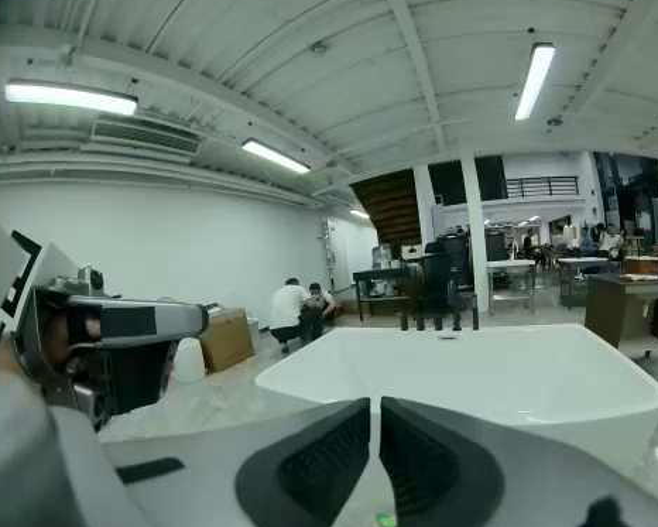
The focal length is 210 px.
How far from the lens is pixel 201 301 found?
128.04 inches

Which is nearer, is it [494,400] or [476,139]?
[494,400]

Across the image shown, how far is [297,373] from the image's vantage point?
1031 mm

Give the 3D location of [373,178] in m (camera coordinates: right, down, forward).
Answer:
(0.917, -1.876, 4.534)

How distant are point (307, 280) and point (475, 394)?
4.68 m

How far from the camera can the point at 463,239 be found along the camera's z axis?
3.34m

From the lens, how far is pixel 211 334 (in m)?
2.39

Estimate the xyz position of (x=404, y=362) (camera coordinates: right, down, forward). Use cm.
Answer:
(42.7, 57.5, 110.1)

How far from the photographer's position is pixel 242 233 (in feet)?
13.21

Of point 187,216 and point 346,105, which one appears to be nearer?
point 346,105

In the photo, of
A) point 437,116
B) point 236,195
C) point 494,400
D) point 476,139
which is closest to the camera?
point 494,400

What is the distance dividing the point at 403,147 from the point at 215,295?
4.05 meters

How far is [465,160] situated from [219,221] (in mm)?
4290

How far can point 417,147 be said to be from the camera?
340.9 centimetres

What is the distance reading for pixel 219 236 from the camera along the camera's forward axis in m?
3.66

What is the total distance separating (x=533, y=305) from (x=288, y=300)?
12.039ft

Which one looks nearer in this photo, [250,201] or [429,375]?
[429,375]

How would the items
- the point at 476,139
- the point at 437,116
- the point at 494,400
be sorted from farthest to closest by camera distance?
the point at 476,139 → the point at 437,116 → the point at 494,400

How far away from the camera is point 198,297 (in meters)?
3.23

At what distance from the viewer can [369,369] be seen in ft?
4.06

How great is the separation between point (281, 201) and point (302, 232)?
36.81 inches

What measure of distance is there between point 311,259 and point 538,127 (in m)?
5.40

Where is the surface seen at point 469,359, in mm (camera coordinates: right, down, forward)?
(727, 498, 889)
